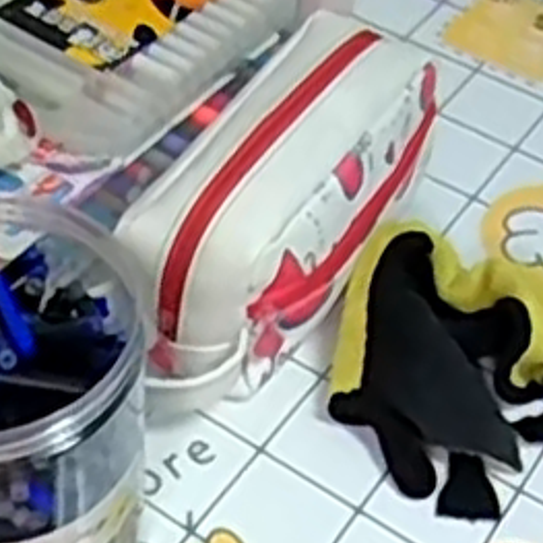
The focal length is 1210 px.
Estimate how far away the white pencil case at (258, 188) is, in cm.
54.5
